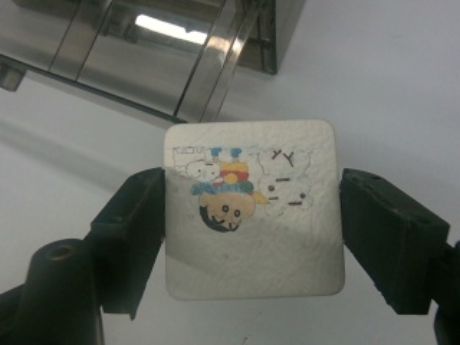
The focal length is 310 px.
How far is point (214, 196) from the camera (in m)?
0.086
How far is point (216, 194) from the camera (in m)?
0.086
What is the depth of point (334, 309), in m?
0.177
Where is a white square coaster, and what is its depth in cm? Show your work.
Location: (255, 237)
Edges: (249, 123), (256, 297)
Size in the image = sqrt((256 - 249)**2 + (297 - 123)**2) = 174 px
Real size ~ 4.7 cm
Depth = focal length * real size / size in the image = 310 * 4.7 / 174 = 8.4 cm
